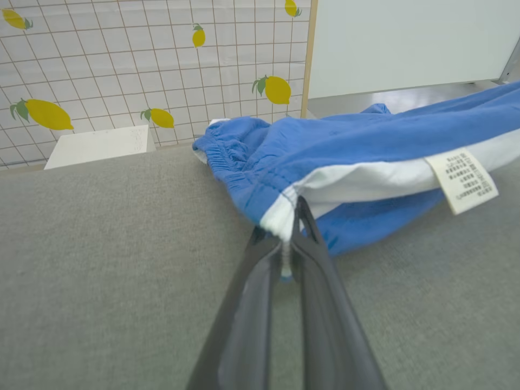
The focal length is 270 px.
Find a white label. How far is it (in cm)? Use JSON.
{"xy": [467, 184], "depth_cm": 12.1}
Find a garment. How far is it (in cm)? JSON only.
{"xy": [494, 121], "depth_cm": 13.9}
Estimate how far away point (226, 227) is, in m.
0.193
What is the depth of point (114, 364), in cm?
12.6
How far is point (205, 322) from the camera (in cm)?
14.2
